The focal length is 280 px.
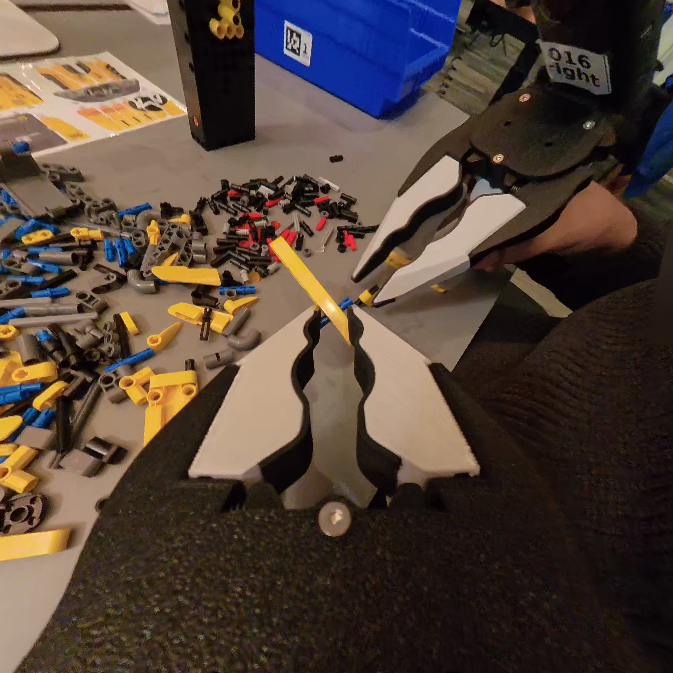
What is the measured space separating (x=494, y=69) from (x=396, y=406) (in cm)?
460.9

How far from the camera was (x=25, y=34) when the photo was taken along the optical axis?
0.939ft

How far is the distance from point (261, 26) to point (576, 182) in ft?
1.45

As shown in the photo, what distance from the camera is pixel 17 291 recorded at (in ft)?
0.53

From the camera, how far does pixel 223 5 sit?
0.20m

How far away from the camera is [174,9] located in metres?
0.20

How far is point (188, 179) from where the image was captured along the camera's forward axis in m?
0.24

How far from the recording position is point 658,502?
105 mm

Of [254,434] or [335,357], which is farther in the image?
[335,357]

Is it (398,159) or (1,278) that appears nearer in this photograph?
(1,278)

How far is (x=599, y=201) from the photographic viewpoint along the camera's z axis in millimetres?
196

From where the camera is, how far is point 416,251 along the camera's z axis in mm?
227

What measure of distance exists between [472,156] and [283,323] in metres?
0.17

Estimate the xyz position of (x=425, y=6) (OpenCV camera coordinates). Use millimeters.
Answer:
(131, -484, 419)

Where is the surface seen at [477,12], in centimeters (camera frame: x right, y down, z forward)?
(60.6, -139.0, 122.4)

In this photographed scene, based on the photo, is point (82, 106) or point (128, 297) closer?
point (128, 297)

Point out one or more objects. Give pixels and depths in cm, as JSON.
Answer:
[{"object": "long yellow beam", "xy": [308, 282], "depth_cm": 15.1}, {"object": "grey table", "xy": [420, 321], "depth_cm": 22.7}]

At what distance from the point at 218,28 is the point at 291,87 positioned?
0.20 m
